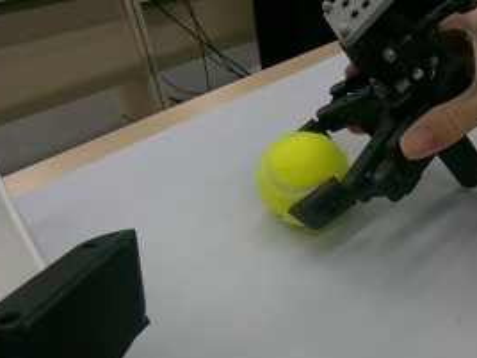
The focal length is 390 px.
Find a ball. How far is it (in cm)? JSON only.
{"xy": [303, 175], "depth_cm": 24.9}
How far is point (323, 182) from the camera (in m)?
0.252
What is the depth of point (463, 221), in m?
0.286
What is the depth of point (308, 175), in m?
0.249
